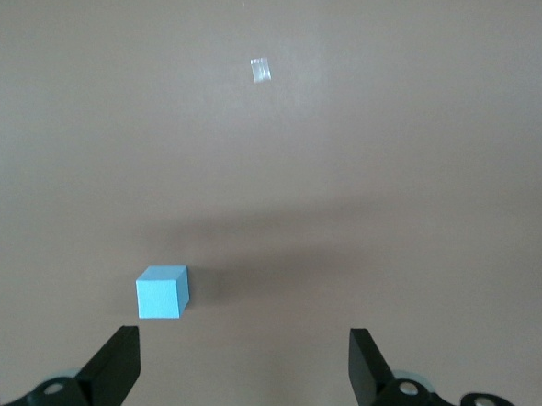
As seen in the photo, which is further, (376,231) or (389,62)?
(376,231)

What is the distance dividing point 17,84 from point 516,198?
76.9 cm

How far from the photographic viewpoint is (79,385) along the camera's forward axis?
110 millimetres

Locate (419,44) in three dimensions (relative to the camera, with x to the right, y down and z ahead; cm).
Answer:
(21.0, -22.5, 50.1)

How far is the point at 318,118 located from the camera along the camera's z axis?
52.2 cm

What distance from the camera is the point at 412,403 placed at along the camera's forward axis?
0.321 feet

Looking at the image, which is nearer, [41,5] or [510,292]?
[41,5]

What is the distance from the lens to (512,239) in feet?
1.849

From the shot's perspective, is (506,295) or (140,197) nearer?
(140,197)

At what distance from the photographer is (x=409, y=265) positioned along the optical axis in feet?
1.876

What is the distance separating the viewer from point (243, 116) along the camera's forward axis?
521 mm

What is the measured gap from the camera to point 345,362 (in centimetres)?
60.7

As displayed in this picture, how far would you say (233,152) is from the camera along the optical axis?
0.533 metres

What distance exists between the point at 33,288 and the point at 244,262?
352 mm

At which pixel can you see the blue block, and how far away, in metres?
[163, 293], 0.511 metres

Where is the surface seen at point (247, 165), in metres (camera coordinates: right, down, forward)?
(-0.035, -0.056, 0.537)

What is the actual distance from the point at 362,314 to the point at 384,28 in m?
0.440

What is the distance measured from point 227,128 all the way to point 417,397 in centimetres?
46.8
